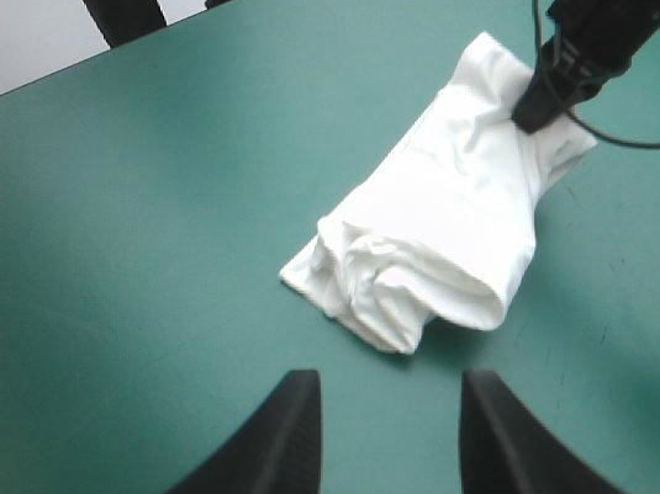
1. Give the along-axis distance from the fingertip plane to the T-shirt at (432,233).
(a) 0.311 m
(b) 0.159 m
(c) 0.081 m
a
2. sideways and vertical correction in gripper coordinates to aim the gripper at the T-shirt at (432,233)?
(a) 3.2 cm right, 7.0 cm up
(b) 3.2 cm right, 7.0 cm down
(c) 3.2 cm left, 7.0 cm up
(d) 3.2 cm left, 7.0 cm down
b
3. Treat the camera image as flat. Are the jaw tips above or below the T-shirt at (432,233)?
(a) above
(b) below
b
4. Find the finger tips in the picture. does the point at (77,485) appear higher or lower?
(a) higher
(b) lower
b
